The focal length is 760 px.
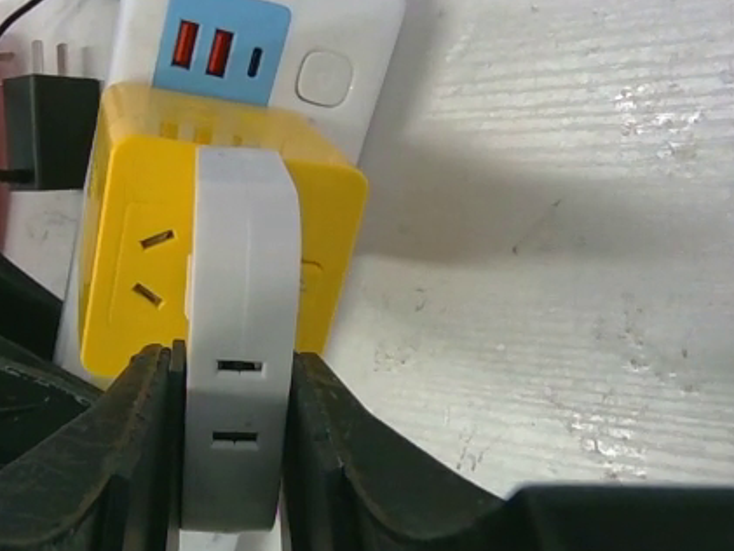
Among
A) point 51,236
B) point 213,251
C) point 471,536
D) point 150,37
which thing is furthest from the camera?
point 51,236

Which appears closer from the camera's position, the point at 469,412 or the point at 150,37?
the point at 150,37

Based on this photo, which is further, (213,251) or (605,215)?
(605,215)

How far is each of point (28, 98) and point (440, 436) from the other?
208mm

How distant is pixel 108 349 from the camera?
0.174 meters

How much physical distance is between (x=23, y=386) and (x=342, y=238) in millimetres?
111

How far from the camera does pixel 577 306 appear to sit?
223 mm

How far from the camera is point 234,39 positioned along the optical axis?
8.42 inches

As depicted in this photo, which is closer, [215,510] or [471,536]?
[471,536]

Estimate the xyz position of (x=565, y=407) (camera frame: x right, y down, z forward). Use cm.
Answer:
(5.6, 3.8, 22.8)

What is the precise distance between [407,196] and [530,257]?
4.4 centimetres

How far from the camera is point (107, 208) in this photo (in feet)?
0.545

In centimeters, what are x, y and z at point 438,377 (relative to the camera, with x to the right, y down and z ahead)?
(2.2, 3.3, 24.9)

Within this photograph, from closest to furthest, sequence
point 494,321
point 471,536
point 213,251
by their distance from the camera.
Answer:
point 471,536 < point 213,251 < point 494,321

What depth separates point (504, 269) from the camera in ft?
0.764

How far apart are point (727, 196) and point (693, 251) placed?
0.016m

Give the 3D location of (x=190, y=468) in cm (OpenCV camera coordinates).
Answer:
(-2.9, 3.2, 12.2)

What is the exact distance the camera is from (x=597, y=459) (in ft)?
0.739

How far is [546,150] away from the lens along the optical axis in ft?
0.729

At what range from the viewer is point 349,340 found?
26.5 cm

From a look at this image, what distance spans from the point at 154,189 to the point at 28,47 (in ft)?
0.712

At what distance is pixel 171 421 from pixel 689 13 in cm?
16.2

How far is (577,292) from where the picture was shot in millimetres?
222
